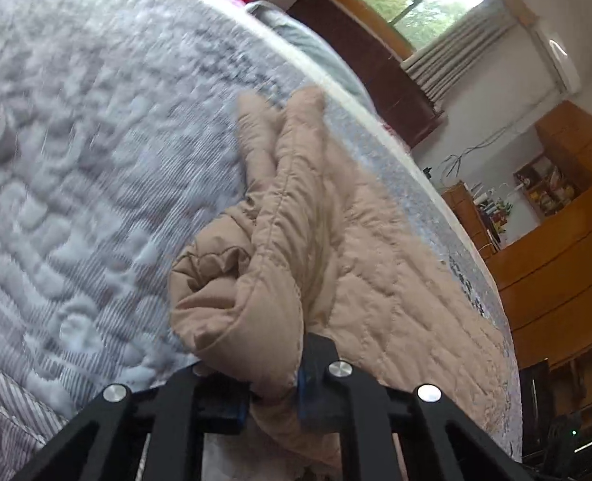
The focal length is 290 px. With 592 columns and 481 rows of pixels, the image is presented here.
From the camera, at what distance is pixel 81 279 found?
0.352ft

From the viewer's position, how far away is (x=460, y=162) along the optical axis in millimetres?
2812

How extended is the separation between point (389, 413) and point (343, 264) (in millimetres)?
137

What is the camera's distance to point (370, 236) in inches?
9.44

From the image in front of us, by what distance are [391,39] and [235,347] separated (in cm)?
300.3

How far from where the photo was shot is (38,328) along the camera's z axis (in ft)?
0.270

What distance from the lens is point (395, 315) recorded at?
208 millimetres

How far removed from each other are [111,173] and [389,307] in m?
0.212

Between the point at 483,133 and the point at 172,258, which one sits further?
the point at 483,133

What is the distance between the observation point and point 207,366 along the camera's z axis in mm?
75

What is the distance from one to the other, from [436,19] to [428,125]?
1162 millimetres

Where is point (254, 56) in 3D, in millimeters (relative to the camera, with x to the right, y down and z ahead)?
(-60, -296, 396)

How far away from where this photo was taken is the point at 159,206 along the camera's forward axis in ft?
0.521

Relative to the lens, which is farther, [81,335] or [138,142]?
[138,142]

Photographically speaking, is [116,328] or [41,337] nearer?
[41,337]

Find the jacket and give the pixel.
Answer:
(294, 264)

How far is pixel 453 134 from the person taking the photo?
2.641 metres

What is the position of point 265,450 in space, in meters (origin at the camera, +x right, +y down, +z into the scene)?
(-0.013, 0.110, 0.122)
